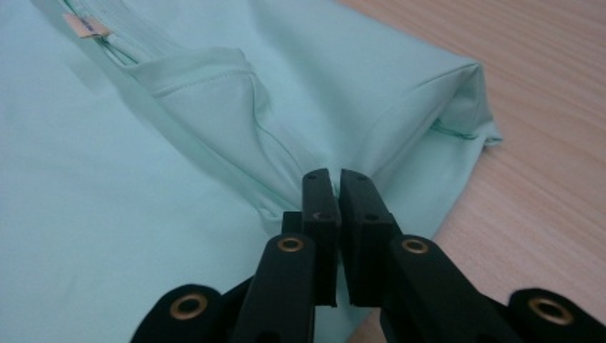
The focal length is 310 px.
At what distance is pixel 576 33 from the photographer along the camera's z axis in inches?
6.50

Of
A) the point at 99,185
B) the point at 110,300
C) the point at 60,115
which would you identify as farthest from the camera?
the point at 60,115

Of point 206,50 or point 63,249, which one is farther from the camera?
point 206,50

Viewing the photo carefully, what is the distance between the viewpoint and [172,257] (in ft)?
0.312

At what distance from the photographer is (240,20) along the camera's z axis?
0.170 m

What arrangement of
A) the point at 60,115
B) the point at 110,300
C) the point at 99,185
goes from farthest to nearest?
the point at 60,115, the point at 99,185, the point at 110,300

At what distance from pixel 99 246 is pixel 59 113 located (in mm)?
77

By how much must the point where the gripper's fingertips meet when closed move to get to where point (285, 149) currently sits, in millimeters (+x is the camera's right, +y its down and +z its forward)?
(-15, -15, 2)

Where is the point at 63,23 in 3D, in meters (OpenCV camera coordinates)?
(-0.134, -0.083, 0.174)

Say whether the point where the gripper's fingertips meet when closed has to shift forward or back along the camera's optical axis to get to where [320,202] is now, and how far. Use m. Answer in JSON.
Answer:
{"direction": "back", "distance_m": 0.031}

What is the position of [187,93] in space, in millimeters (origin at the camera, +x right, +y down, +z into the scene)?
(-49, -33, 132)

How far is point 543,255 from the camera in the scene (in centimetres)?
11.0

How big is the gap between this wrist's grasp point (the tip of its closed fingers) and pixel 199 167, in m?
0.048

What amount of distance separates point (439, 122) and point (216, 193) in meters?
0.093

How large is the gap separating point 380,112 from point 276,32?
0.276 ft

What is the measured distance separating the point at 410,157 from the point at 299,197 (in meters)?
0.050

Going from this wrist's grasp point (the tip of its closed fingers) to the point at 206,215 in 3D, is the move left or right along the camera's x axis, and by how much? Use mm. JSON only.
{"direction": "left", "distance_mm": 41}

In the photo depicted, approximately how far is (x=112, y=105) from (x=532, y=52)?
0.678 feet

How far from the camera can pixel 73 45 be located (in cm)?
16.6

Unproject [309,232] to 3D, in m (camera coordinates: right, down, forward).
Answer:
(0.002, 0.014, 0.074)

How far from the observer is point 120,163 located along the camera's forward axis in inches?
4.56

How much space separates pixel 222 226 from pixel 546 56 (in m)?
0.178

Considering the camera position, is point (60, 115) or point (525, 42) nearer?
point (60, 115)

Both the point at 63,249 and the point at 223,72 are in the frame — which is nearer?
the point at 63,249

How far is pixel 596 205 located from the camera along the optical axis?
119mm

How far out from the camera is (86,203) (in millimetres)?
104

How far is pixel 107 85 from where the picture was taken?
14.7cm
